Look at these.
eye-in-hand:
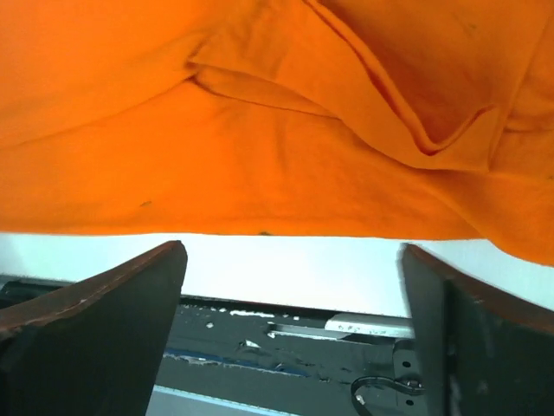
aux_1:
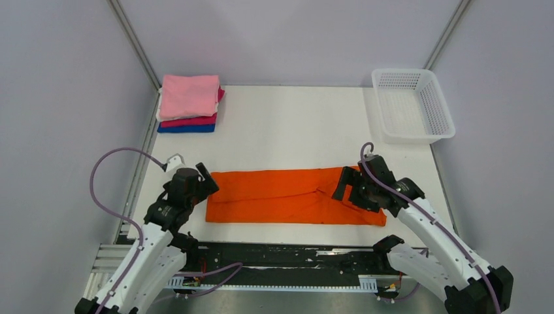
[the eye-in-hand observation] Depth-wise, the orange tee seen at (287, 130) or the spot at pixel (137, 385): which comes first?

the spot at pixel (137, 385)

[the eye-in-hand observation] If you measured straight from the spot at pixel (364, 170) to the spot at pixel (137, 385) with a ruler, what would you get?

0.161 metres

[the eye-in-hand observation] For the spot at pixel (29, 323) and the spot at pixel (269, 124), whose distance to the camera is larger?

the spot at pixel (269, 124)

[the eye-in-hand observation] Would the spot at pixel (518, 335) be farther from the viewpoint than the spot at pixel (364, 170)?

no

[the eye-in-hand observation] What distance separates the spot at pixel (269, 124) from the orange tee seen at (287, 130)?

0.012 metres

